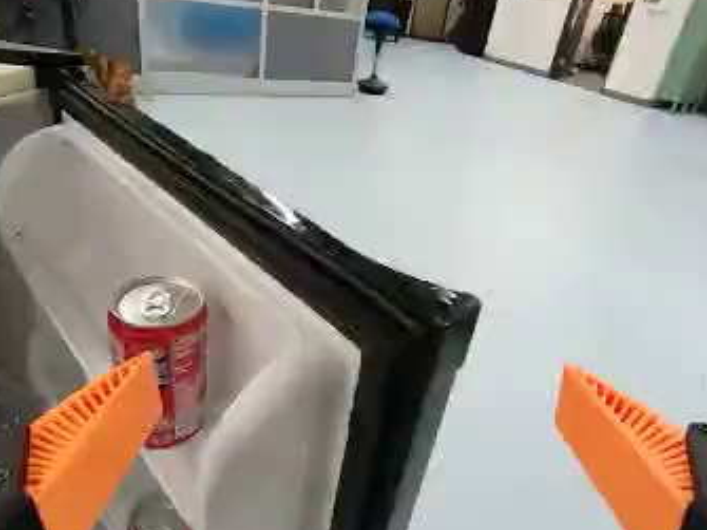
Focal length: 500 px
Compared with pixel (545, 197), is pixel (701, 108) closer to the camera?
No
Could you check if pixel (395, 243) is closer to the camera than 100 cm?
No
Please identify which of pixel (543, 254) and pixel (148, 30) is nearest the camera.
pixel (543, 254)
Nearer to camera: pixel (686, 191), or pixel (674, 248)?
pixel (674, 248)
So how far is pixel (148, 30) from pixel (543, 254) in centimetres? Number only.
298
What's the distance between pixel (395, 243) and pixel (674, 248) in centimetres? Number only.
147
